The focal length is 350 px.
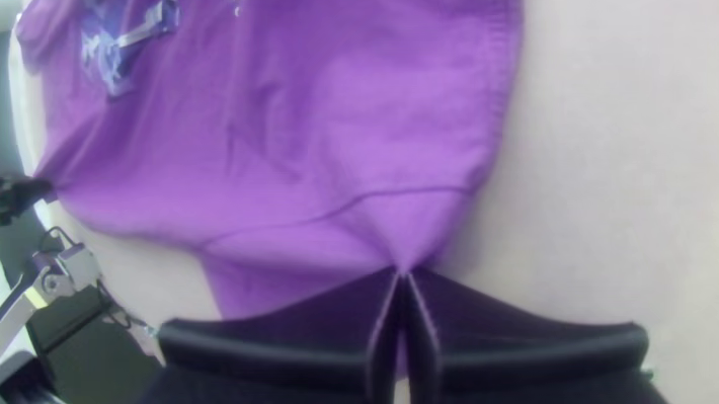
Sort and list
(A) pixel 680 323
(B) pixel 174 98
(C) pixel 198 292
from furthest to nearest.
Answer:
(C) pixel 198 292, (B) pixel 174 98, (A) pixel 680 323

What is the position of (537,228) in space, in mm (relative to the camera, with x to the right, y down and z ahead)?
(76, 12, 136)

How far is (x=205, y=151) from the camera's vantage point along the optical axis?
0.183 metres

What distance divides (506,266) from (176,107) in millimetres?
205

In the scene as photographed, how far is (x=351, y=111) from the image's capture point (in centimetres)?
13.3

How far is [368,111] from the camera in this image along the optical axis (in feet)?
0.424

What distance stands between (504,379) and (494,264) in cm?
12.5

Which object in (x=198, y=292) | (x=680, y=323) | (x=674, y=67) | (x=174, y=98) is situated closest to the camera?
(x=674, y=67)

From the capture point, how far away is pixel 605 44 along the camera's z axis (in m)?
0.095

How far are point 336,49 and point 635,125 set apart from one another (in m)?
0.124

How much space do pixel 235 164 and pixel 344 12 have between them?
94 millimetres

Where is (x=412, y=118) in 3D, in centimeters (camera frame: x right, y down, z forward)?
(1.9, -3.0, 12.1)

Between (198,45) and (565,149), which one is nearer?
(565,149)

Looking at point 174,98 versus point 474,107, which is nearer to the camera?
point 474,107

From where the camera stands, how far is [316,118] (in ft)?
0.465

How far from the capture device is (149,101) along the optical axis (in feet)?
0.644

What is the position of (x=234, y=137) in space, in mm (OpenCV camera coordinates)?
(-65, -32, 169)

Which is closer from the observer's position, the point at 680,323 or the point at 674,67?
the point at 674,67

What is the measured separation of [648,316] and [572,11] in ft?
0.496

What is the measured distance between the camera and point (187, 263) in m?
0.278

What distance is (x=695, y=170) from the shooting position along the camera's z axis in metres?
0.093

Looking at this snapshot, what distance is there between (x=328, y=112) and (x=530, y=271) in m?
0.115

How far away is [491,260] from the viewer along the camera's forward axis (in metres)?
0.152
